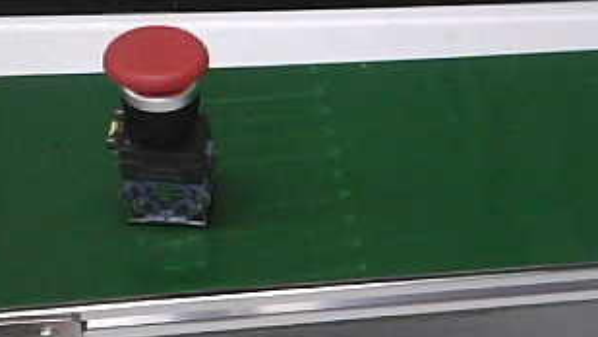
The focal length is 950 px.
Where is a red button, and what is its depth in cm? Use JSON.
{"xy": [149, 61], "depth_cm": 34.6}
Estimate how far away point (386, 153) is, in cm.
43.0
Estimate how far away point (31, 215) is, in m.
0.389
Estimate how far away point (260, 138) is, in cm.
43.2
